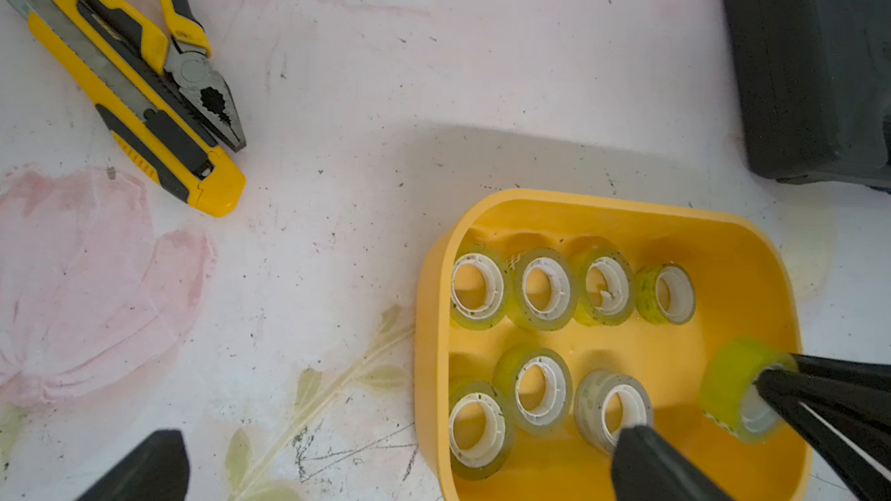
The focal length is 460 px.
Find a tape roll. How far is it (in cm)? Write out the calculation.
Location: (606, 386)
Endpoints: (578, 429), (640, 384)
Apparent size = sqrt((640 - 578)^2 + (429 - 384)^2) = 77 px
True size ≈ 4.8 cm
Distance = focal length * true size / apparent size = 460 * 4.8 / 77 = 28.7 cm
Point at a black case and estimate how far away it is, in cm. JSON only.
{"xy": [858, 97], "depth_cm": 35.4}
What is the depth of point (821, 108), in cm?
34.5
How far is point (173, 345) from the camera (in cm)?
23.1
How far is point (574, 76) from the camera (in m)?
0.35
